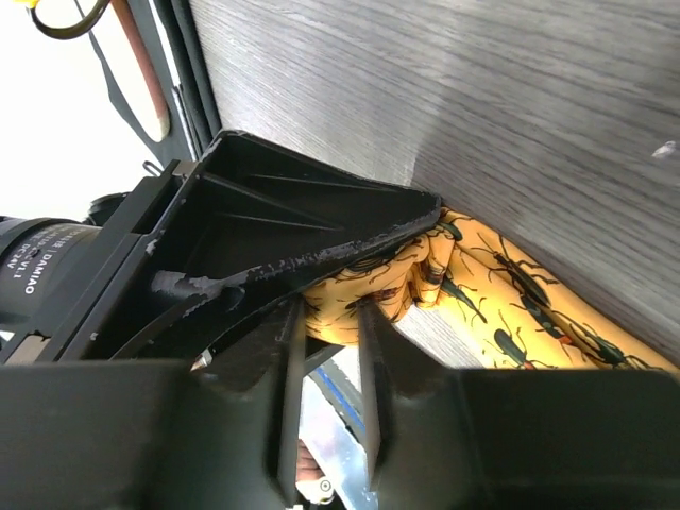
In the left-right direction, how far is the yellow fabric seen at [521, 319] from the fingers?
5.7 centimeters to the right
